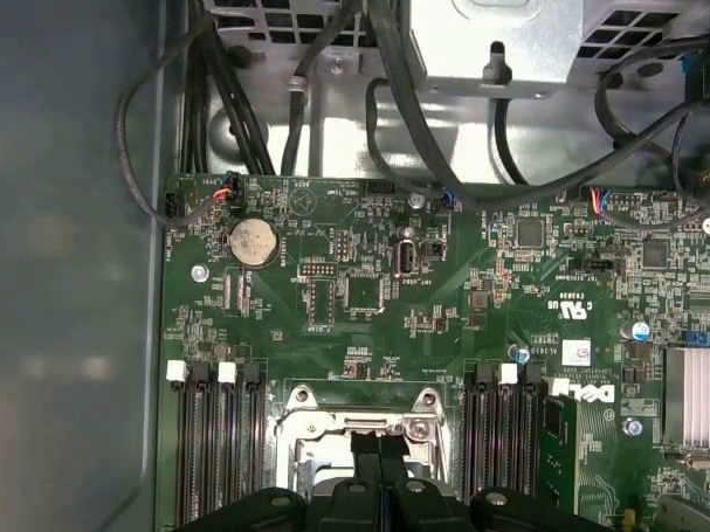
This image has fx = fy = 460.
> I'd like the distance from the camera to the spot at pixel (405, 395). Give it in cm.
About 20.6 centimetres from the camera.
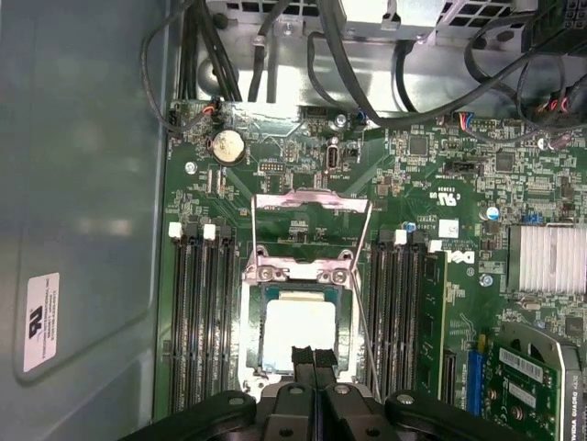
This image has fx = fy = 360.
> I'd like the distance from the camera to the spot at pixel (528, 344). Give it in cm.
About 19.2 centimetres from the camera.
